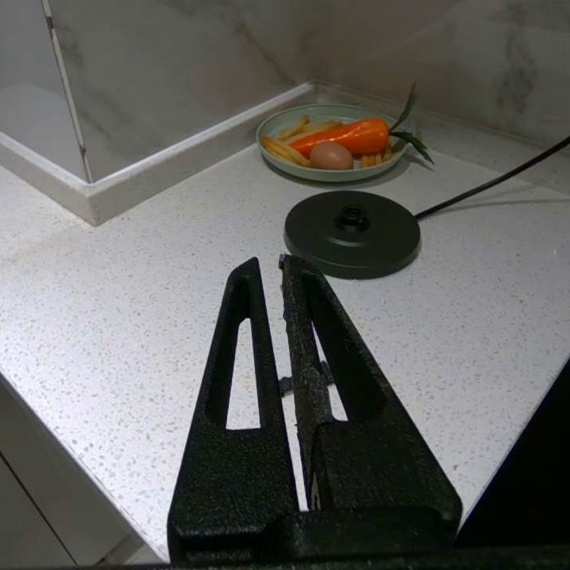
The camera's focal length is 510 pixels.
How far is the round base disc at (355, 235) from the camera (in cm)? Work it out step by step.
Real size ~ 13.7 cm
Edges: (284, 235), (419, 235)
Size in pixels = 419 - 284 = 135 px
Depth = focal length * real size / size in pixels = 510 * 13.7 / 135 = 51.8 cm
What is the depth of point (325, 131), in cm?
65.0
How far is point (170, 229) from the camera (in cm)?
57.0
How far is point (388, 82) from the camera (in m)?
0.693
